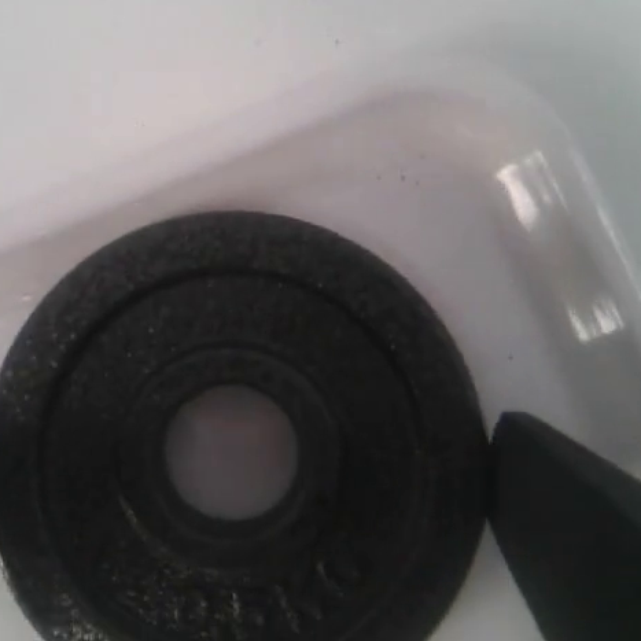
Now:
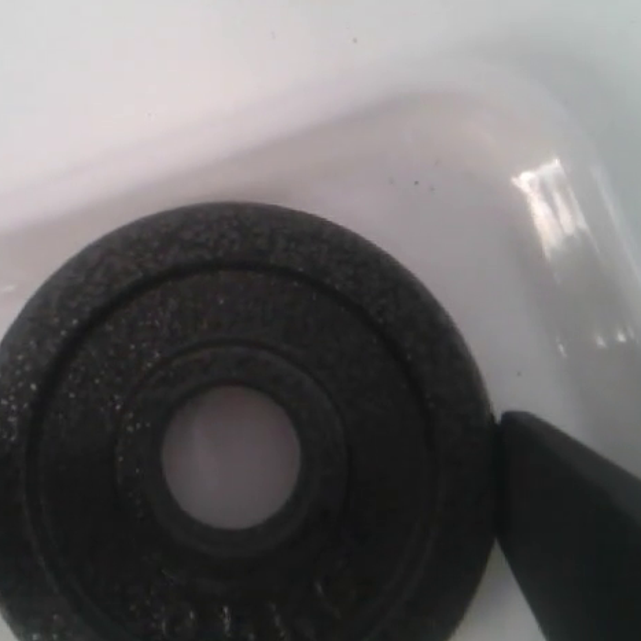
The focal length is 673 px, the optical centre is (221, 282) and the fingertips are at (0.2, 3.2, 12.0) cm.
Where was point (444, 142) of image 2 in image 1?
[428, 138]
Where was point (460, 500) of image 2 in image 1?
[454, 480]
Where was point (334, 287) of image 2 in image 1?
[317, 286]
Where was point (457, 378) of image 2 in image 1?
[441, 364]
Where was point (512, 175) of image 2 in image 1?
[496, 169]
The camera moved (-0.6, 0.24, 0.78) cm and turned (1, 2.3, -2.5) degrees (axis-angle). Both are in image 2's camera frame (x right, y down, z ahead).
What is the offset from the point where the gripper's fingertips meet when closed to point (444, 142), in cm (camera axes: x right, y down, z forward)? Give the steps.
Match in image 1: (428, 138)
Lens distortion: small
Corrected for the turn = (428, 138) rotated by (-1, -2.3, 2.5) degrees = (404, 160)
Shift in x = 404 - 444 = -40 px
Pixels from centre = 404 - 221 = 183 px
Depth = (focal length * move right - pixels from centre * move ahead) / shift = (673 * (-0.6) - 183 * 0.78) / (-40) = (-403.8 - 142.74) / (-40) = -546.54 / (-40) = 13.7 cm
Right of the camera = (x - centre x) * depth / focal length = (444 - 221) * 13.7 / 673 = 4.5 cm
Down from the camera = (y - centre y) * depth / focal length = (142 - 282) * 13.7 / 673 = -2.8 cm
Offset = (right, down, depth) - fingertips = (4.5, -2.8, 13.7) - (0.2, 3.2, 12.0) = (4.3, -6.0, 1.7) cm
Would the fingertips close on that exact spot? no
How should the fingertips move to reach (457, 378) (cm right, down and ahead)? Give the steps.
Match in image 1: (441, 364)
Lens distortion: small
Corrected for the turn = (441, 364) rotated by (-1, -2.3, 2.5) degrees = (408, 384)
Shift in x = 408 - 457 = -49 px
Pixels from centre = 408 - 221 = 187 px
Depth = (focal length * move right - pixels from centre * move ahead) / shift = (673 * (-0.6) - 187 * 0.78) / (-49) = (-403.8 - 145.86) / (-49) = -549.66 / (-49) = 11.2 cm
Right of the camera = (x - centre x) * depth / focal length = (457 - 221) * 11.2 / 673 = 3.9 cm
Down from the camera = (y - centre y) * depth / focal length = (378 - 282) * 11.2 / 673 = 1.6 cm
Offset = (right, down, depth) - fingertips = (3.9, 1.6, 11.2) - (0.2, 3.2, 12.0) = (3.7, -1.6, -0.8) cm
Would the fingertips close on that exact spot? maybe
